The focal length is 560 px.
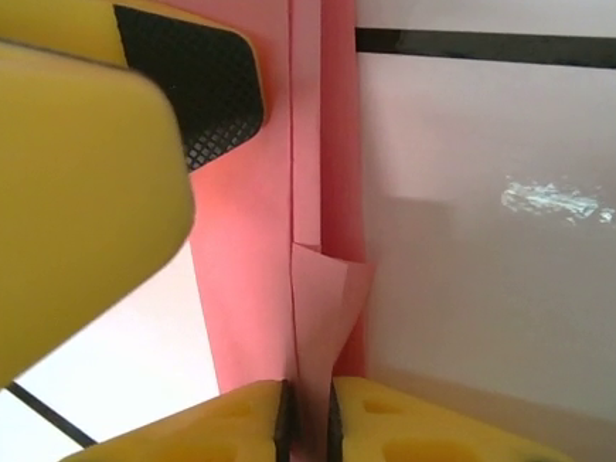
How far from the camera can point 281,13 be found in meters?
0.089

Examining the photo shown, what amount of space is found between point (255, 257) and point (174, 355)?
35mm

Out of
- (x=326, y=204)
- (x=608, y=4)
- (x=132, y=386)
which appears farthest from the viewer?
(x=132, y=386)

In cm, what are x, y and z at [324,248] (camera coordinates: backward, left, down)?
(-9.4, -0.3, 0.3)

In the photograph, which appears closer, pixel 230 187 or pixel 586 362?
pixel 586 362

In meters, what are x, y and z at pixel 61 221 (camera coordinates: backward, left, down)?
(-0.039, 0.017, -0.001)

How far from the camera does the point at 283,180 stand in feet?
0.304

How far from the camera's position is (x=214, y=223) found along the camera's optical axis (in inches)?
4.21

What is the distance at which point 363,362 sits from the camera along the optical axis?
0.307ft

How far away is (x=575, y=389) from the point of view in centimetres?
7.7

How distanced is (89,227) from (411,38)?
63 millimetres

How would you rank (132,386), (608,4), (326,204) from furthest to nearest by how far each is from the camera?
(132,386) > (326,204) > (608,4)

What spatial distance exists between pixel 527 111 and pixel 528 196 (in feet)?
0.039

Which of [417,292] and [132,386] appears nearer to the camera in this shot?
[417,292]

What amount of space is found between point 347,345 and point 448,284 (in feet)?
0.065

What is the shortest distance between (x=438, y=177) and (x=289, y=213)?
25 mm

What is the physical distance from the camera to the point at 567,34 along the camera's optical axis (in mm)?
74

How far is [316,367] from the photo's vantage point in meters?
0.092

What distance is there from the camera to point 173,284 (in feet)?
0.392

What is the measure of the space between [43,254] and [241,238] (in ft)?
0.209

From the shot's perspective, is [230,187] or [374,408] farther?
[230,187]

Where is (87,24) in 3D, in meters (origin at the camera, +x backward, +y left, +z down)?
(-0.081, 0.033, -0.031)

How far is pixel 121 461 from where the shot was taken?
0.067 meters
